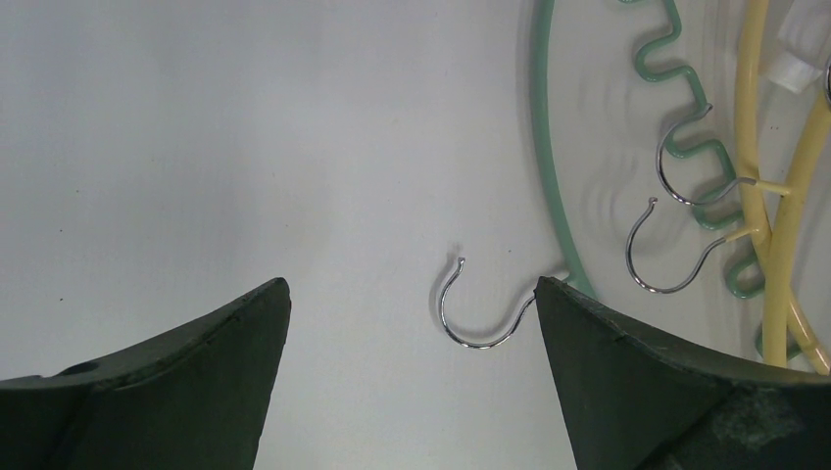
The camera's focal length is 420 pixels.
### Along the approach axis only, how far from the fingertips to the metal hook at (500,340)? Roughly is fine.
~3 centimeters

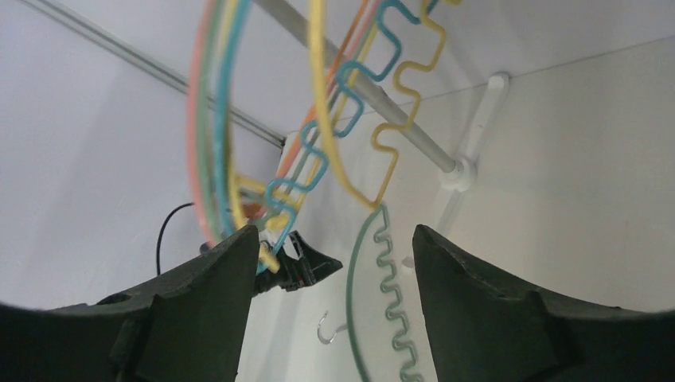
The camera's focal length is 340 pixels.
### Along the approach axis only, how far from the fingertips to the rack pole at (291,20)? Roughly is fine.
~23 centimeters

